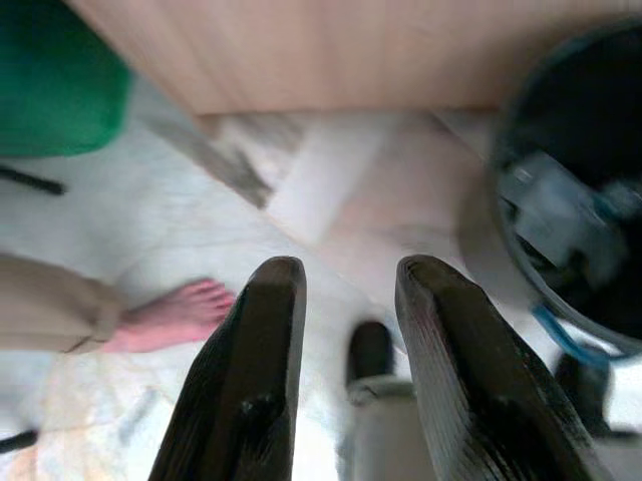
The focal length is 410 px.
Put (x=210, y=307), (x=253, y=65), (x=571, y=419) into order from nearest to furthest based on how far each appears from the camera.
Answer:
(x=571, y=419)
(x=253, y=65)
(x=210, y=307)

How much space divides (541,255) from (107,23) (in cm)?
60.8

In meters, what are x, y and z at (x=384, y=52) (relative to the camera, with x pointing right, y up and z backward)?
(0.068, 0.208, -0.449)

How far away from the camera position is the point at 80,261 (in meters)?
0.733

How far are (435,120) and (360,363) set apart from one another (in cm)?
40.1

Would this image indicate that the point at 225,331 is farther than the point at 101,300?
No

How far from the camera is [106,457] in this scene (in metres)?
0.642

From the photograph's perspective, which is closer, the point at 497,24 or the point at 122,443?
the point at 497,24

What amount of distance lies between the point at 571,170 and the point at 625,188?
89 mm

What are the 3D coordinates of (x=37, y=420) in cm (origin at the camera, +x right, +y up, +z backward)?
(-47.1, -29.7, -66.8)

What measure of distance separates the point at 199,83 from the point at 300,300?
1.719ft

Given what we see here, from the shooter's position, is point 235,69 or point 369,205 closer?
point 235,69

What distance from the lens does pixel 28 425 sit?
67.0cm

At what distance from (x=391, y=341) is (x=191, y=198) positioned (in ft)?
1.340

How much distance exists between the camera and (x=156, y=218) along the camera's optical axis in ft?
2.325

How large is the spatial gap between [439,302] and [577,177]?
637 millimetres

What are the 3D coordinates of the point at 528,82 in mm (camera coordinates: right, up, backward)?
(173, 133, -342)

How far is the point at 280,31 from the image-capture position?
0.417 m

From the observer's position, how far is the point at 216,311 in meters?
0.637

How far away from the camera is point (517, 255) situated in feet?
1.056

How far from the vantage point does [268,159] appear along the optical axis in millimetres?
689

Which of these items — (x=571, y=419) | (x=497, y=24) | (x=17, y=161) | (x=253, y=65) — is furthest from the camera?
(x=17, y=161)

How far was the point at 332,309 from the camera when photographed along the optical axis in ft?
2.078
